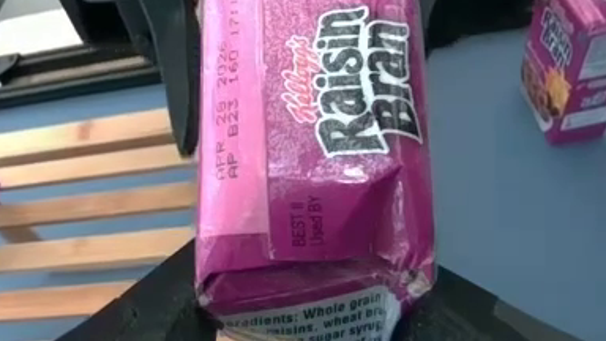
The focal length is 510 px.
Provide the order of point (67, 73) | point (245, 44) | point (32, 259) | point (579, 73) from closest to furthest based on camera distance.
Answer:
point (245, 44) → point (32, 259) → point (579, 73) → point (67, 73)

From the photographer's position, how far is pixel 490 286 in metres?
0.384

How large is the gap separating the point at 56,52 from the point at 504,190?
1.697 ft

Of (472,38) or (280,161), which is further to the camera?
(472,38)

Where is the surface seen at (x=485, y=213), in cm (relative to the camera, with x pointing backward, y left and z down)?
(-41.6, -14.0, 3.4)

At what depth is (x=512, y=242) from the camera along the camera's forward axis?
401mm

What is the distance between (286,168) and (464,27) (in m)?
0.149

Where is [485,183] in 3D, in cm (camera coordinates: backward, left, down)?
(-43.2, -14.6, 1.1)

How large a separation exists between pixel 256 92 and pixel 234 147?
11 millimetres

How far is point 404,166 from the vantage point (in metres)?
0.081

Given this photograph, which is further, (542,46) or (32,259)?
(542,46)

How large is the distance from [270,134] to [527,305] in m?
0.346

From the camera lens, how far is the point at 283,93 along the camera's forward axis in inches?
3.37

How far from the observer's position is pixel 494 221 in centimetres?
41.2

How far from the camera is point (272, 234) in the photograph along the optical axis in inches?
3.05

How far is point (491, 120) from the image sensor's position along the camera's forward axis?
465 millimetres

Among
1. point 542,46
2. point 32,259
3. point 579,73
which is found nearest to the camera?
point 32,259

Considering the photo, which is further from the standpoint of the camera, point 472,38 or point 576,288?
point 472,38

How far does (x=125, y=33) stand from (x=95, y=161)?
0.093 m

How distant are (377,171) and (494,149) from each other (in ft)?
1.306

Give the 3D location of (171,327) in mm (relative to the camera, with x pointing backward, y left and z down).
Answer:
(-64, 17, 20)

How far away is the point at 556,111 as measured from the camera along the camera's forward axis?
416 mm

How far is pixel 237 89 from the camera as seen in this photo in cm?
8.6
